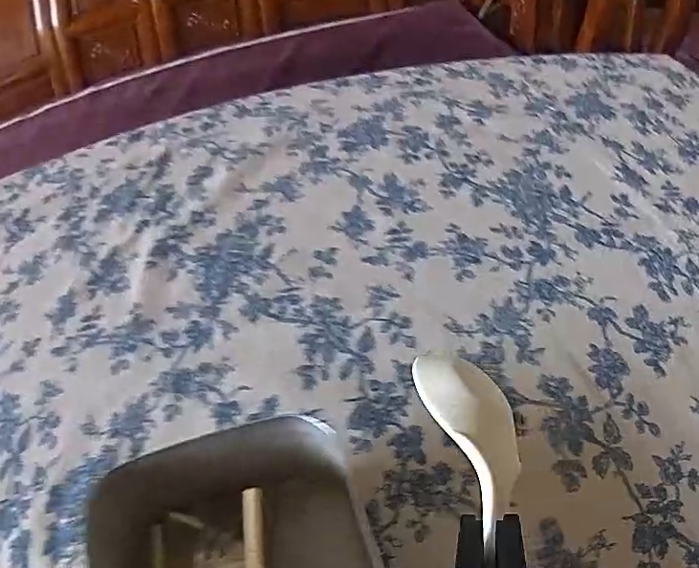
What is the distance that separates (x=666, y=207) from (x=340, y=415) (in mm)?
303

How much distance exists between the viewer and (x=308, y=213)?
1.482ft

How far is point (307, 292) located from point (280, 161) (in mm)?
184

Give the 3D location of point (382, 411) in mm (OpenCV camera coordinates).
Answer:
(17, 68, 309)

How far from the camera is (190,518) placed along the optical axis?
26.7 centimetres

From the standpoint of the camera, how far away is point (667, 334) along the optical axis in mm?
320

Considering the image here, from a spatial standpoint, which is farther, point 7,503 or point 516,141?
point 516,141

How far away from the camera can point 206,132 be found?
0.588 m

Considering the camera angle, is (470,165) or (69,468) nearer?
(69,468)

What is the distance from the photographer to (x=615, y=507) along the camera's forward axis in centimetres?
24.6

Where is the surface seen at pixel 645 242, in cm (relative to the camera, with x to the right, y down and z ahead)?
(21.0, -3.6, 38.5)

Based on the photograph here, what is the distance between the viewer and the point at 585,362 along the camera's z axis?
0.313 meters

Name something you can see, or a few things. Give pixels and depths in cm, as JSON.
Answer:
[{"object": "desk", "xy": [394, 234], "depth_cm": 41.8}, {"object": "white spoon", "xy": [480, 444], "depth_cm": 13.5}]

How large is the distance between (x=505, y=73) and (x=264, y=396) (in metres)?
0.473

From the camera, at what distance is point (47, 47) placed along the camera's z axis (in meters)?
1.104

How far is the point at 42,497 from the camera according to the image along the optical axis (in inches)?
11.79

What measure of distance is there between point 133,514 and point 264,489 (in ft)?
0.219

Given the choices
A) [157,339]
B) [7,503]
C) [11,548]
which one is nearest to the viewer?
[11,548]
